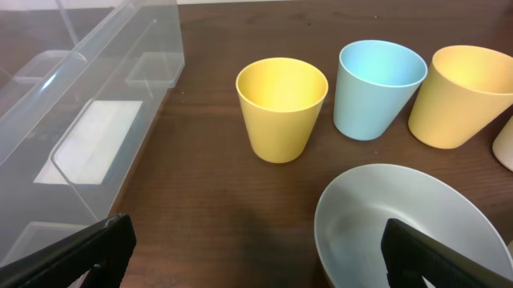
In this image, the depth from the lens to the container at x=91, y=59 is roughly 16.8 centimetres.
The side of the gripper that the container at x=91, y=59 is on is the left.
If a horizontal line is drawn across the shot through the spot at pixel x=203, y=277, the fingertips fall above it.
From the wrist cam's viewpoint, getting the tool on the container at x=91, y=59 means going up.
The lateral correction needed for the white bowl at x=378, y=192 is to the right.
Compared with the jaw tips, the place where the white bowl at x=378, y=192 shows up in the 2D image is higher.
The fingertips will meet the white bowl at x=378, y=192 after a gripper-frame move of 10.4 centimetres to the right, 5.7 centimetres down and 11.0 centimetres forward.
